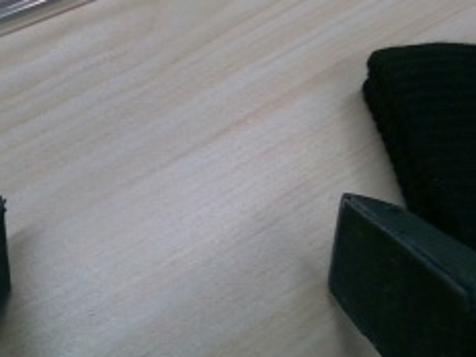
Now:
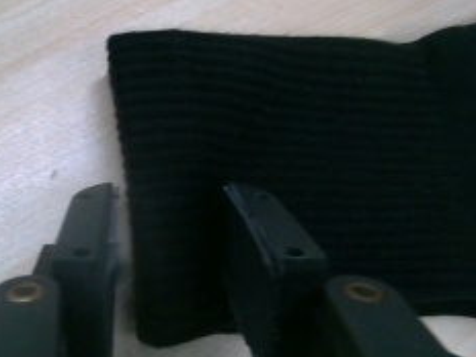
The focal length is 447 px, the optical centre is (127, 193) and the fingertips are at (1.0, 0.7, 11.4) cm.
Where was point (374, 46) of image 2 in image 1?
out of view
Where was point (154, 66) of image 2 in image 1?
[436, 93]
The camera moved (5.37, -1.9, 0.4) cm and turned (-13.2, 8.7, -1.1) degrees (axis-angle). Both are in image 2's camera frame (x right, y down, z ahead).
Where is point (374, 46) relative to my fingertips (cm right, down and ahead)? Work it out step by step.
Same point in image 1: out of view, so can't triangulate
Depth: about 12.8 cm
Right of the camera = (x - centre x) * depth / focal length = (374 - 127) * 12.8 / 447 = 7.1 cm
Down from the camera = (y - centre y) * depth / focal length = (46 - 193) * 12.8 / 447 = -4.2 cm
From the fingertips = (right, down, depth) - fingertips = (7.1, -4.2, 12.8) - (1.0, 0.7, 11.4) = (6.1, -4.9, 1.4) cm
Would closing now pinch that exact spot? no
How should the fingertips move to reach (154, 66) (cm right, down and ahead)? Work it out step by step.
Same point in image 1: (436, 93)
Lens distortion: small
With the camera's turn undone = (436, 93) rotated by (13.2, -8.7, 1.1) degrees = (366, -3)
Disparity in x = 366 - 154 = 212 px
Pixels from centre = 366 - 127 = 239 px
Depth = (focal length * move right - pixels from centre * move ahead) / disparity = (447 * 5.37 - 239 * 0.4) / 212 = (2400.39 - 95.6) / 212 = 2304.79 / 212 = 10.9 cm
Right of the camera = (x - centre x) * depth / focal length = (154 - 127) * 10.9 / 447 = 0.7 cm
Down from the camera = (y - centre y) * depth / focal length = (66 - 193) * 10.9 / 447 = -3.1 cm
From the fingertips = (right, down, depth) - fingertips = (0.7, -3.1, 10.9) - (1.0, 0.7, 11.4) = (-0.3, -3.8, -0.5) cm
Would closing now pinch that exact spot? no
